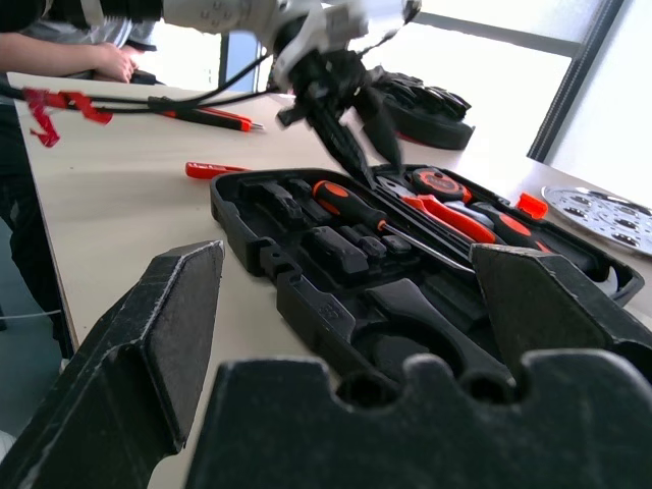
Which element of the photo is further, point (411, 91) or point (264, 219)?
point (411, 91)

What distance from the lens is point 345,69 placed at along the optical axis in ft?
1.00

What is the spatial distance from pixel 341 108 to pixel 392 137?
0.06 m

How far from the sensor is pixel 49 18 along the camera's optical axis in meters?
0.27

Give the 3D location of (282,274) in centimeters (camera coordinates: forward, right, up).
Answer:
(22.9, -2.3, -1.8)

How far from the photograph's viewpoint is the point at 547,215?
472 mm

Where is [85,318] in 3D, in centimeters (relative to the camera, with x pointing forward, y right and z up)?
(20.5, -12.2, -3.9)

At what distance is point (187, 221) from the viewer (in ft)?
1.01

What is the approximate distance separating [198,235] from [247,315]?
9.3 cm

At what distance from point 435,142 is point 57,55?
80.0cm

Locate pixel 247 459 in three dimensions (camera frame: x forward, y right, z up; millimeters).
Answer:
(42, -8, -23)

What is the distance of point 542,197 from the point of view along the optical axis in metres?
0.51

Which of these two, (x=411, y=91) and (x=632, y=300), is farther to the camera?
(x=411, y=91)

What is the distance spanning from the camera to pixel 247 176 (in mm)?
320

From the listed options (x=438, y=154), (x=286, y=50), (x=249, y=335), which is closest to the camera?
(x=249, y=335)

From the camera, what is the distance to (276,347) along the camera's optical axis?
0.21 m

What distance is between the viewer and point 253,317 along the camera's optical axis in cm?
22.9

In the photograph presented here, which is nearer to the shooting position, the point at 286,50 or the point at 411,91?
the point at 286,50

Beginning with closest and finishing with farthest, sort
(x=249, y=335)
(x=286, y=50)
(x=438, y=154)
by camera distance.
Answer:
1. (x=249, y=335)
2. (x=286, y=50)
3. (x=438, y=154)

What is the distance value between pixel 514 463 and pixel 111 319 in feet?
0.19

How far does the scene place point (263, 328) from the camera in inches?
8.76

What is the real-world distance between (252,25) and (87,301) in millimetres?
223

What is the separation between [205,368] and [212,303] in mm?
16
